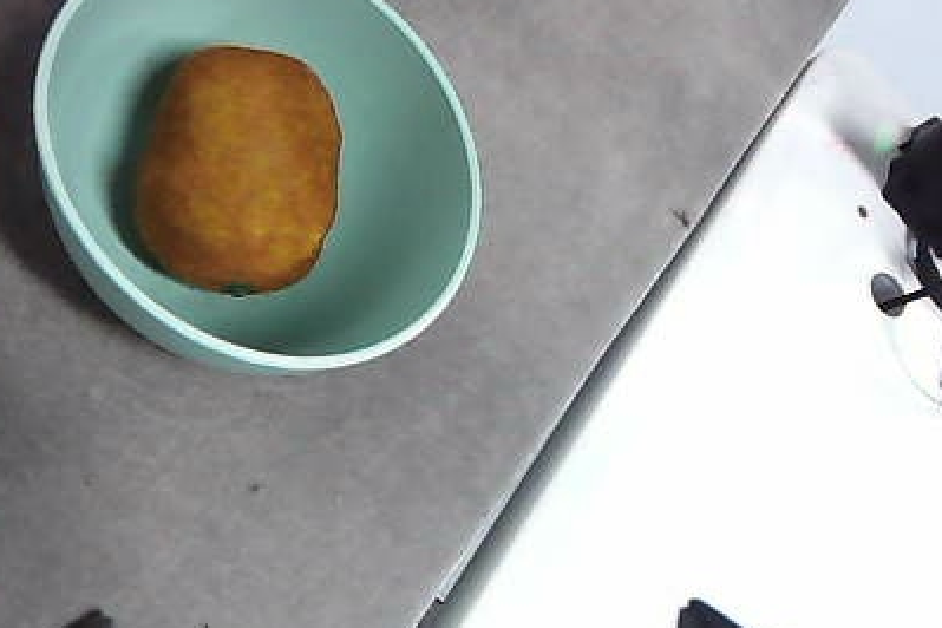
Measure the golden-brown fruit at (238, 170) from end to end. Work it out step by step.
Real size ≈ 6.7 cm
Endpoints: (224, 291), (254, 50)
Size in pixels = √((254 − 224)² + (291 − 50)²) = 243 px
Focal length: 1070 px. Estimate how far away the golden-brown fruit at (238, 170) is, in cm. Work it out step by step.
Depth = focal length × real size / size in pixels = 1070 × 6.7 / 243 = 29.5 cm
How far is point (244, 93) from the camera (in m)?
0.287
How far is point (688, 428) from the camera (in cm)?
38.5
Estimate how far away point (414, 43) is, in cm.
30.7
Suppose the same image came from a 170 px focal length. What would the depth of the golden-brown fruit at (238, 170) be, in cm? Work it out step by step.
Depth = focal length × real size / size in pixels = 170 × 6.7 / 243 = 4.7 cm
